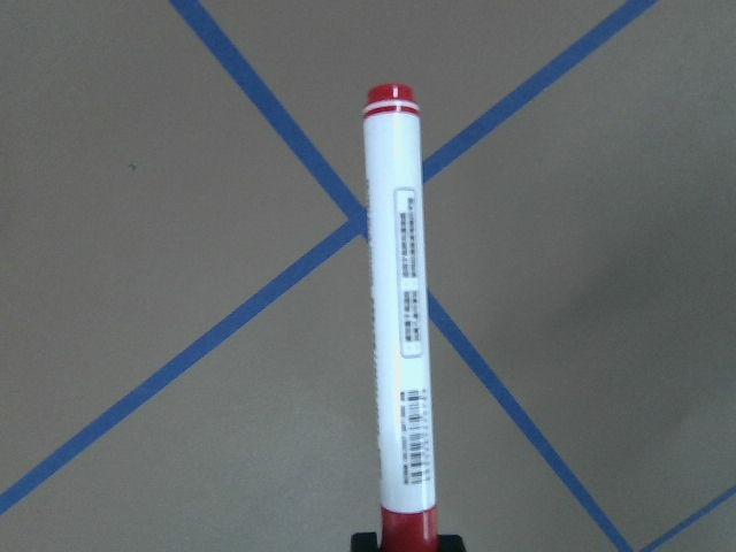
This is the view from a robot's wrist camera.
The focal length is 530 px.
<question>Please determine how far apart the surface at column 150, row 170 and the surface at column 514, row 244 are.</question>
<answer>20.0 cm</answer>
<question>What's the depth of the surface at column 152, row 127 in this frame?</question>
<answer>24.6 cm</answer>
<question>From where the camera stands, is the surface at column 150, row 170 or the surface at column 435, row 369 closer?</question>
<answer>the surface at column 150, row 170</answer>
